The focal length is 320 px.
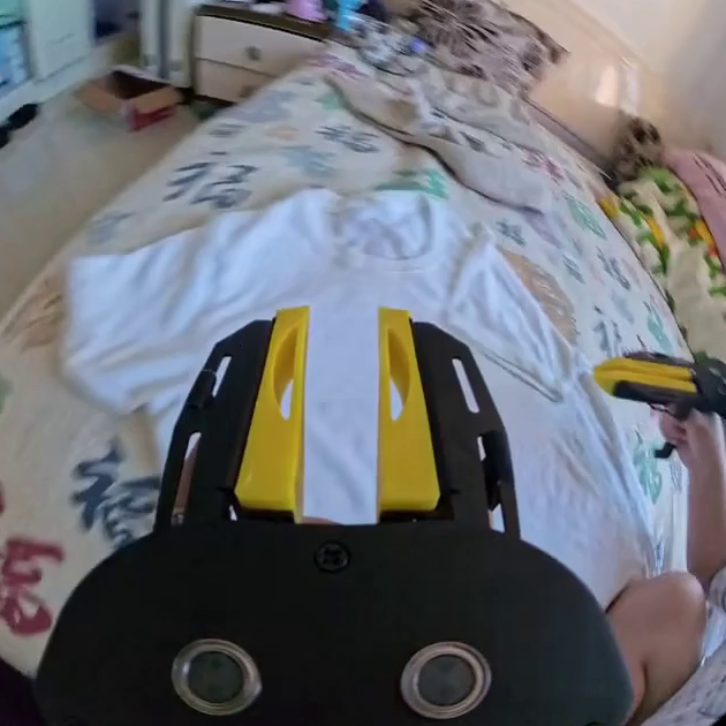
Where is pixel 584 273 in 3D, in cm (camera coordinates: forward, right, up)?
(60.6, 50.0, 17.6)

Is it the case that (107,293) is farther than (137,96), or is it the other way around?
(137,96)

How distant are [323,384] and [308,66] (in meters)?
0.906

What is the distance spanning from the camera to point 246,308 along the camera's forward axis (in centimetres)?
31.4

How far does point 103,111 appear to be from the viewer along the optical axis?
79.0 cm

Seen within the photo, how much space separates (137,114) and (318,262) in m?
1.351

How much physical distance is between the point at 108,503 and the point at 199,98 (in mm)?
1653

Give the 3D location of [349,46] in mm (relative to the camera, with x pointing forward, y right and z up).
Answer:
(780, -29, 1109)

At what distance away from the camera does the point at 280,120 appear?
0.481 meters

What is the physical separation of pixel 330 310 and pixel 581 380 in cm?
39.9

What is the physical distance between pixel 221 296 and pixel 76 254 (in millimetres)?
201

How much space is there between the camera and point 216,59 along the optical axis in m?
0.843

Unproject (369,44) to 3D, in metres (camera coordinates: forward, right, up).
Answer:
(0.759, 0.043, 1.092)

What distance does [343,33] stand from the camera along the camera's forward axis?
799mm

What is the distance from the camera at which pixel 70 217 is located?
0.725 m

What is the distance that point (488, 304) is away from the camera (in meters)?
0.436

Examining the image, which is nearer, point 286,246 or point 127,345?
point 127,345

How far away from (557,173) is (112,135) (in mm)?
1823

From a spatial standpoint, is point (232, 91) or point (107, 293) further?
point (232, 91)

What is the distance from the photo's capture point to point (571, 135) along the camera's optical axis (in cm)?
123.1

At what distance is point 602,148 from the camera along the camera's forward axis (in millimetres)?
1250

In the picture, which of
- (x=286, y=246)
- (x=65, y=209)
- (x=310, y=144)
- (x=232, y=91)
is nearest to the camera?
(x=286, y=246)

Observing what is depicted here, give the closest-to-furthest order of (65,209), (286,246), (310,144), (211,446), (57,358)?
1. (211,446)
2. (57,358)
3. (286,246)
4. (310,144)
5. (65,209)
